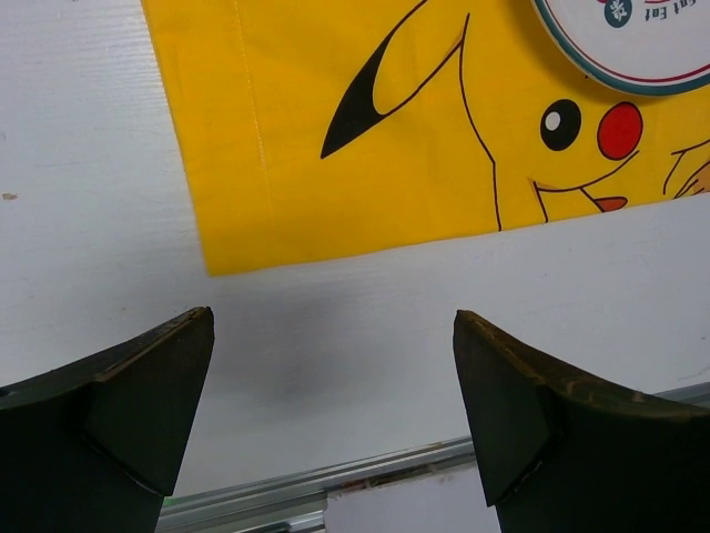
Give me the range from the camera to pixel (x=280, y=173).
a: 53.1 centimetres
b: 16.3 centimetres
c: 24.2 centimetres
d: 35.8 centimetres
c
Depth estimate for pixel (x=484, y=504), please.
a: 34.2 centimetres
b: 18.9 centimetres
a
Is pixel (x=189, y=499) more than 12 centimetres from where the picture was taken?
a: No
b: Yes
b
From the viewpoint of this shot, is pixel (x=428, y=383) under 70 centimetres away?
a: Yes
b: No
a
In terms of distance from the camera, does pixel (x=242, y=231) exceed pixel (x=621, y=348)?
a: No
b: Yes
a
